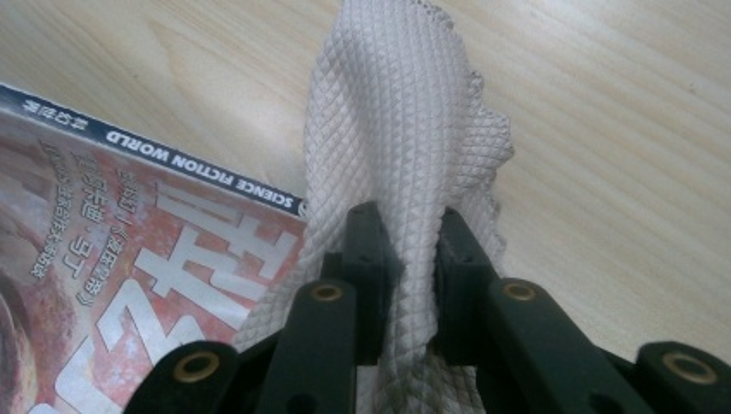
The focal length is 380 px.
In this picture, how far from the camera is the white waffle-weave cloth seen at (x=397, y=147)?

roughly 9.2 centimetres

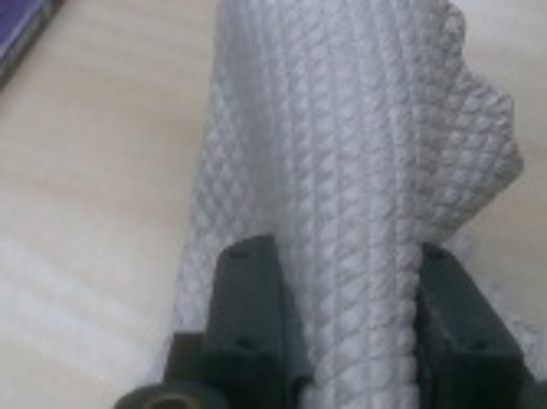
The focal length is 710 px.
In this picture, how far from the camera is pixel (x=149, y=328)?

roughly 14.3 centimetres

